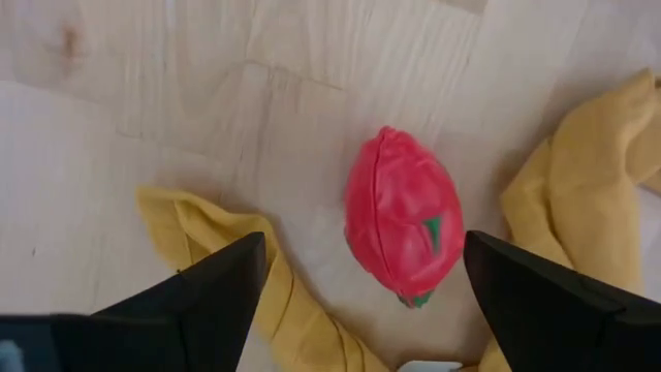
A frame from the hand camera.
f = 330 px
* **the red fruit_width:** 5.3 cm
